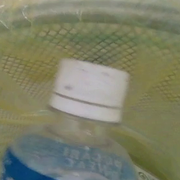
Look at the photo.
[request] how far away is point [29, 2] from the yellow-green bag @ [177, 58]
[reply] 0.058 metres
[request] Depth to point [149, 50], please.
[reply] 0.103 metres
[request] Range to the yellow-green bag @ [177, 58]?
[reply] 0.101 metres
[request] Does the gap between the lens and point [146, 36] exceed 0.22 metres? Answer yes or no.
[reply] no
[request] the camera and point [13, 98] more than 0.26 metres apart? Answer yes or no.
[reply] no
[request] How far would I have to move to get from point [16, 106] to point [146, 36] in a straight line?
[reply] 0.093 metres
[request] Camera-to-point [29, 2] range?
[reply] 0.093 metres
